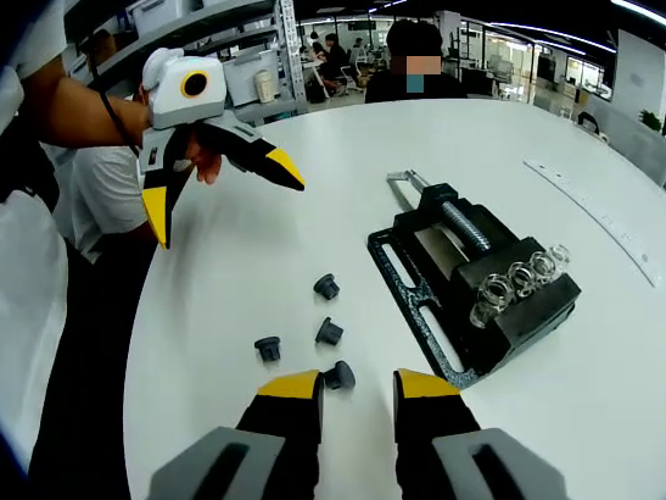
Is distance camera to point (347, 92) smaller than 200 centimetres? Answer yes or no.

No

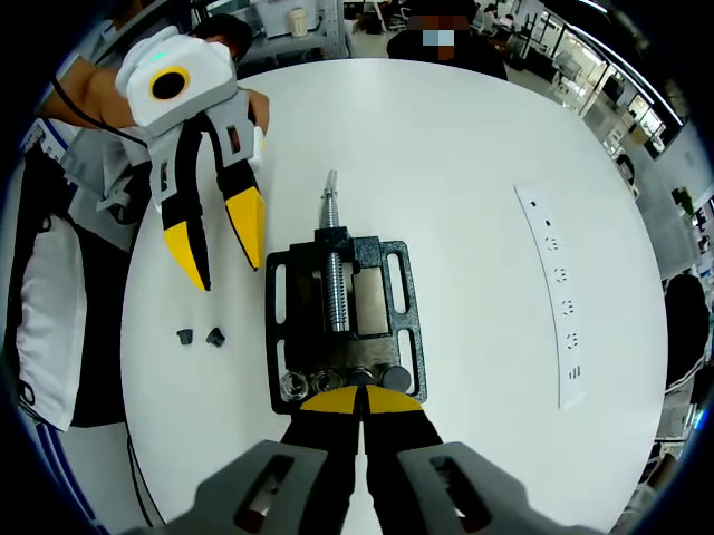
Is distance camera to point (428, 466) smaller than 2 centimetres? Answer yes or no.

No

